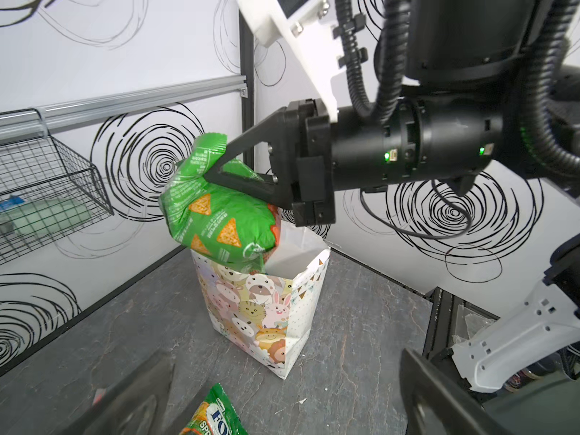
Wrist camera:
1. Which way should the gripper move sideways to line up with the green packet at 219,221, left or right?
left
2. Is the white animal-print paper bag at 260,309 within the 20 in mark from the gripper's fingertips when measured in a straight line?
yep
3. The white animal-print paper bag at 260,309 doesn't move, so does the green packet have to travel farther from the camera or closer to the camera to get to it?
farther
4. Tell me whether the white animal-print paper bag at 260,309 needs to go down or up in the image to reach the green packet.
up
